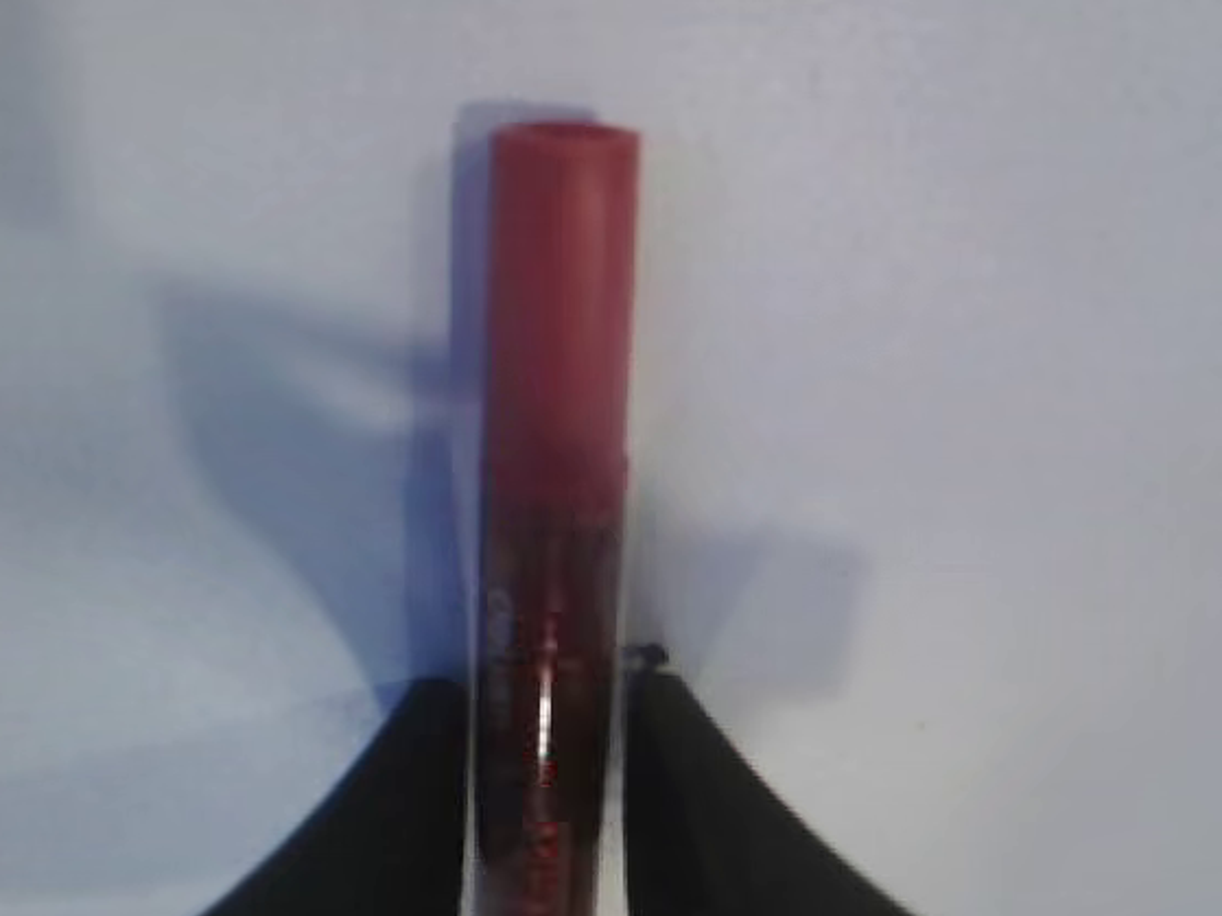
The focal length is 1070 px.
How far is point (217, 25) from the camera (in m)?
0.083
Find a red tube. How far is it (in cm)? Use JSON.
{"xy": [562, 178], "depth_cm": 8.1}
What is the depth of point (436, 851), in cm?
9.6
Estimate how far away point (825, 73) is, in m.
0.090
